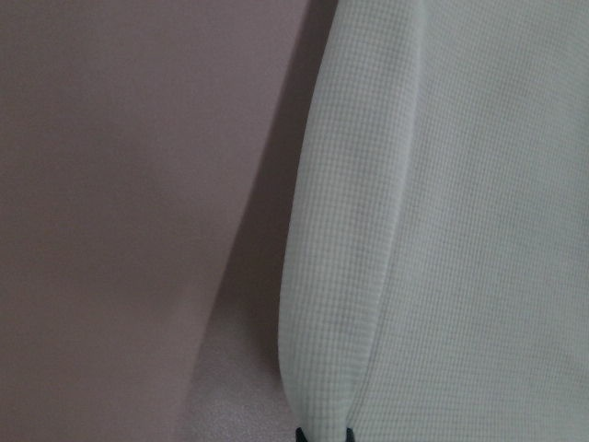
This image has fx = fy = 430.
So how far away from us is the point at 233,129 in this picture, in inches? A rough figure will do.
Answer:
Approximately 7 in.
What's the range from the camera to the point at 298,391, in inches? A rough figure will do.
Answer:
I'd say 6 in.
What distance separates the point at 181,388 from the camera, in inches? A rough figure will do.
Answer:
About 7 in.
